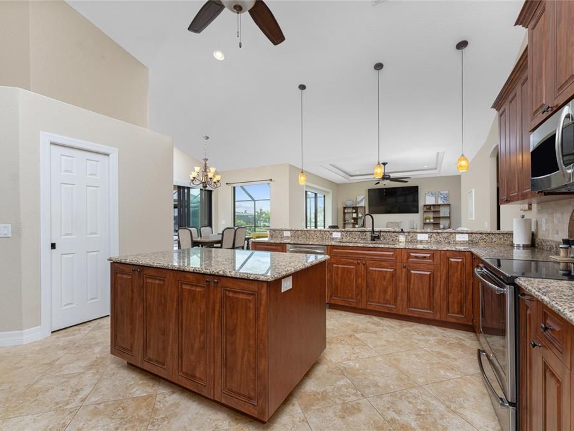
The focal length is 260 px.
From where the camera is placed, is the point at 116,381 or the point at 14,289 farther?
the point at 14,289

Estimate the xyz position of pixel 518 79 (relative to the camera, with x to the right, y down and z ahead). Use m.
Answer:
(1.84, -1.08, 2.07)

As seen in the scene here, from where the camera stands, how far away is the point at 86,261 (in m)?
2.97

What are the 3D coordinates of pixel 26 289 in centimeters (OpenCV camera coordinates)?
(-253, 72, 252)

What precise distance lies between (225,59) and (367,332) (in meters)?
4.18

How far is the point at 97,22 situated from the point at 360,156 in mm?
5530

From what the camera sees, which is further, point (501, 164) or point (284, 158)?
point (284, 158)

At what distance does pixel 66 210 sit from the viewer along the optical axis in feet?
9.26

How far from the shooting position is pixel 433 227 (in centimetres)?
933

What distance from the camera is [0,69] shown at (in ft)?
8.53

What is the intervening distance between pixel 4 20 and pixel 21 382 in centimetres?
339

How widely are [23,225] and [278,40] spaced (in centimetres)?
309

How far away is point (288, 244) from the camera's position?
361 cm

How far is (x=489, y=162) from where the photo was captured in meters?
4.63

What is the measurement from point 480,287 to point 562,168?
99 centimetres

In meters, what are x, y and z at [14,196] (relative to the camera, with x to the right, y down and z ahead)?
(-2.61, -0.18, 2.48)

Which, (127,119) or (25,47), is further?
(127,119)

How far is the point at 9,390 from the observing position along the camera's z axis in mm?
1764

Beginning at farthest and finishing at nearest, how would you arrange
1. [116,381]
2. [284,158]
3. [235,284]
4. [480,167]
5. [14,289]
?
[284,158] → [480,167] → [14,289] → [116,381] → [235,284]

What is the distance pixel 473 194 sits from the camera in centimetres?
621

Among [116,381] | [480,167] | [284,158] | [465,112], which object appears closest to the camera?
[116,381]

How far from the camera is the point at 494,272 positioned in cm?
161

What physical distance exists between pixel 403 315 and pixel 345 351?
1036 millimetres
